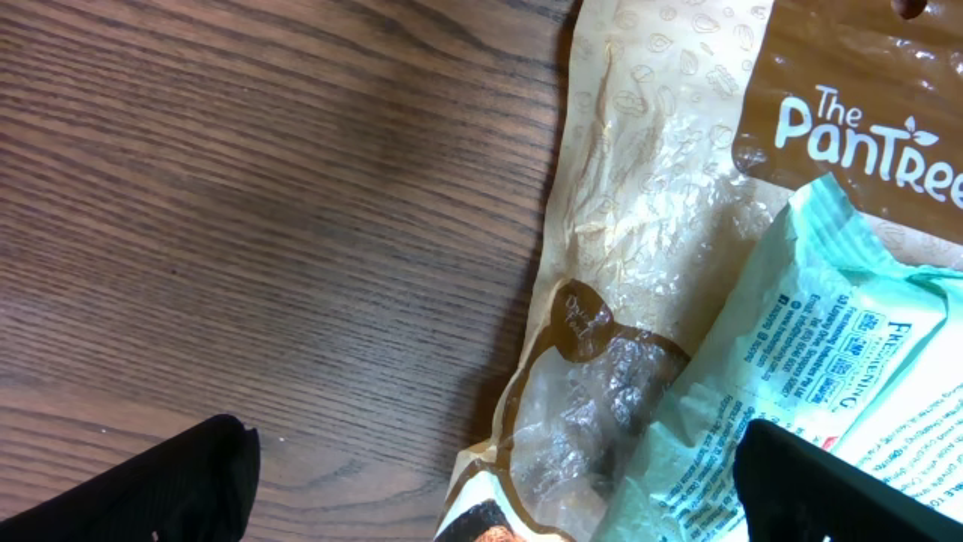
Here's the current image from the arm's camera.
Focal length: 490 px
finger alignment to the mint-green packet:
Right: 68 millimetres and up: 24 millimetres.
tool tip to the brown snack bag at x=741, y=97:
99 millimetres.
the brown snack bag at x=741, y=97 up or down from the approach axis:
Up.
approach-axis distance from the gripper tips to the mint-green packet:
7 millimetres.
